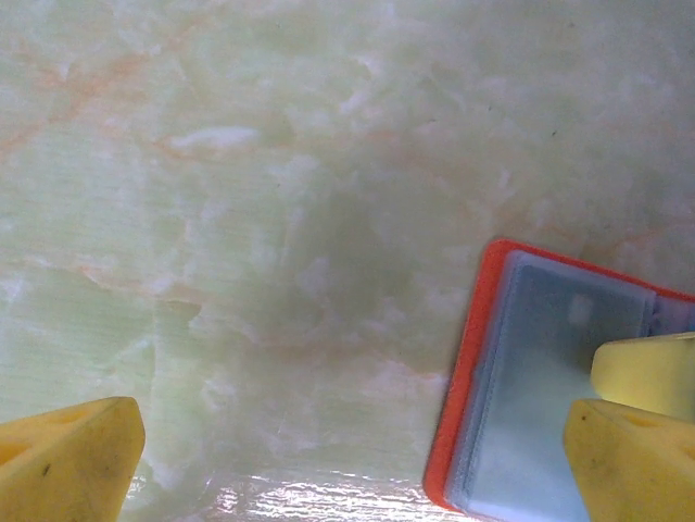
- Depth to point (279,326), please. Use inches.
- 6.1 in
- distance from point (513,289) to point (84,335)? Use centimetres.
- 15.5 cm
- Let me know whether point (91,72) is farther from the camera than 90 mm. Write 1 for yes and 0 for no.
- 1
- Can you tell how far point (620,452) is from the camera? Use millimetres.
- 75 mm
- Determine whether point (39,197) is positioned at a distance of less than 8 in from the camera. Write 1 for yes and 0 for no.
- 1
